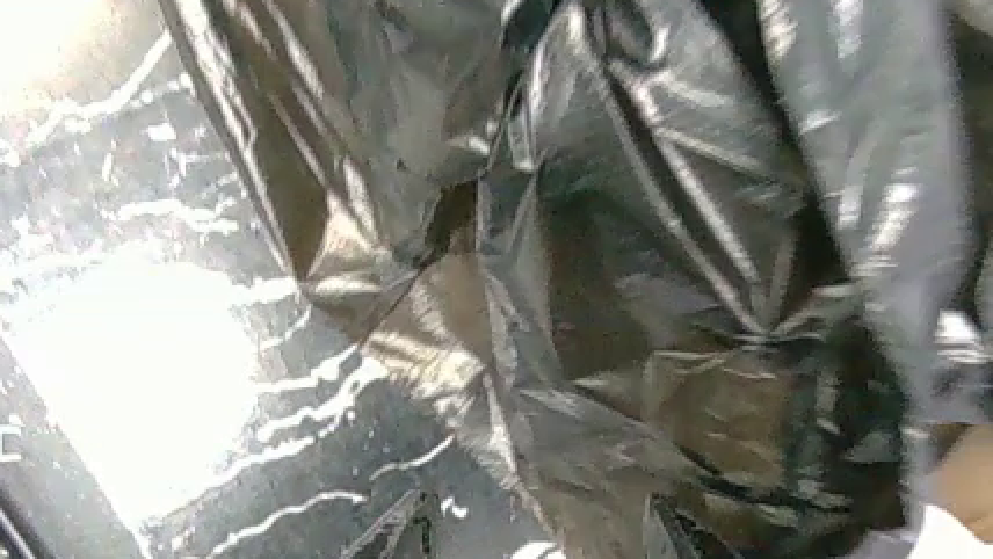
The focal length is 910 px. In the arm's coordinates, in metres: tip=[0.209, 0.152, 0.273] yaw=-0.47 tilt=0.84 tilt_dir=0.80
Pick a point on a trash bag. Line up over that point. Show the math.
Trash bag: pixel (803, 184)
Spot straight below the gripper: (371, 396)
Gap right in the image ≈ 0.014 m
Gap up in the image ≈ 0.046 m
Image right, in the arm's axes = (cos(yaw), sin(yaw)) = (cos(-0.47), sin(-0.47)) = (0.892, -0.453)
Image up, in the arm's axes = (-sin(yaw), cos(yaw)) = (0.453, 0.892)
Move = gap right × image right + gap up × image up = 0.014 × (0.892, -0.453) + 0.046 × (0.453, 0.892) = (0.033, 0.035) m
Goal = tip + move = (0.209, 0.152) + (0.033, 0.035) = (0.242, 0.187) m
Length of the move = √(0.033² + 0.035²) = 0.048 m
Lined up before moving (within 0.02 m)? 0.048 ≥ 0.02, so no
